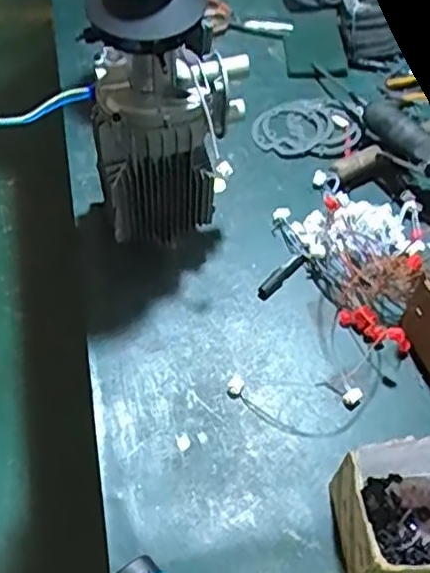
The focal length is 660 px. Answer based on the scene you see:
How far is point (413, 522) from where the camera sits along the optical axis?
64.9 cm

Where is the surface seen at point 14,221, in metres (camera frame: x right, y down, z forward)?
(-0.560, -0.181, 1.817)

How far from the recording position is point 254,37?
1141 millimetres

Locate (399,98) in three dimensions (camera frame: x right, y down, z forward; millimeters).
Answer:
(272, -277, 1020)

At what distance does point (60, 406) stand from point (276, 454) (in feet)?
2.794

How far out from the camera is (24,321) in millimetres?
1607

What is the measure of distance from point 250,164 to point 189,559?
1.791 feet

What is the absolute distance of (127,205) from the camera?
76.8 centimetres

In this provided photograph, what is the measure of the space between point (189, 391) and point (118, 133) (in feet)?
0.944

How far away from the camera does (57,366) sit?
4.874ft

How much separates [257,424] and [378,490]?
0.140 m

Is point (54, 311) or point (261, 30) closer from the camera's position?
point (261, 30)

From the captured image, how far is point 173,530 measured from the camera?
25.09 inches

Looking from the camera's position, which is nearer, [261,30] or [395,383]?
[395,383]

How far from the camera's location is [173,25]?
60.2cm

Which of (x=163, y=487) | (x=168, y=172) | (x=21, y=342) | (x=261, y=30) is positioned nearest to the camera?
(x=163, y=487)

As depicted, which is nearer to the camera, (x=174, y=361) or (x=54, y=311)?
(x=174, y=361)

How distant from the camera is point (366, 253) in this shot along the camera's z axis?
0.804 metres

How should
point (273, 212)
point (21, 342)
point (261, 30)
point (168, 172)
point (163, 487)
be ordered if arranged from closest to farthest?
1. point (163, 487)
2. point (168, 172)
3. point (273, 212)
4. point (261, 30)
5. point (21, 342)

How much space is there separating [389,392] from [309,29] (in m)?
0.651

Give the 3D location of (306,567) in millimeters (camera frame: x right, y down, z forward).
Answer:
(89, 272, 624)

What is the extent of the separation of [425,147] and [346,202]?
112 millimetres

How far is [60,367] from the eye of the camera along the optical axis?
1479 mm
